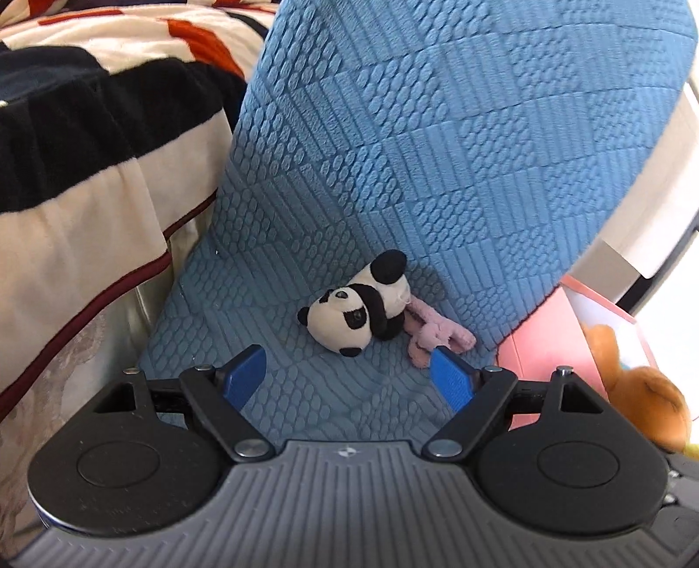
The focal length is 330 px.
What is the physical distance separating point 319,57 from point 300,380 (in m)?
0.267

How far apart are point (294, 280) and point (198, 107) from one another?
195 millimetres

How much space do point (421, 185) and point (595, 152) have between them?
0.175m

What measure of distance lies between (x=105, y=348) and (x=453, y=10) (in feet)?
1.229

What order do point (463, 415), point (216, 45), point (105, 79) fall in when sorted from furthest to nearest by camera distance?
point (216, 45), point (105, 79), point (463, 415)

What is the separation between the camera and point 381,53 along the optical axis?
213mm

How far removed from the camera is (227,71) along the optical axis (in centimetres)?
25.8

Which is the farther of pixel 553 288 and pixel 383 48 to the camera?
pixel 553 288

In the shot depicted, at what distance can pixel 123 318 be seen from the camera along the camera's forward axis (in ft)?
0.732

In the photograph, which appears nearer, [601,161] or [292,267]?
[601,161]

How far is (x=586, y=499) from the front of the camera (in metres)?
0.037

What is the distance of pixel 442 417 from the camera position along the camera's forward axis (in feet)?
0.941

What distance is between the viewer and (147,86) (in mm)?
177

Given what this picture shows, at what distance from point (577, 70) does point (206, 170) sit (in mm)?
345

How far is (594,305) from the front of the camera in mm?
392

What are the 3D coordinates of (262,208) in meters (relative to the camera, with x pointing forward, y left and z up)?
(0.298, 0.086, 0.062)

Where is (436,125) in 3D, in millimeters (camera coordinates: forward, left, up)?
(243, -68, 122)

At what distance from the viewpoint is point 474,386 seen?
0.316 feet

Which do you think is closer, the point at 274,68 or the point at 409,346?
the point at 274,68

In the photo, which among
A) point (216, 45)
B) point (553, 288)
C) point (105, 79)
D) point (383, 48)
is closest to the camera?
point (105, 79)

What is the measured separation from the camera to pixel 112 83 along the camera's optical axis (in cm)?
14.9

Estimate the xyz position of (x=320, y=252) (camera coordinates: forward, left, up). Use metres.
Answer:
(0.326, 0.033, 0.021)

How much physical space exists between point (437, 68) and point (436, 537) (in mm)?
275
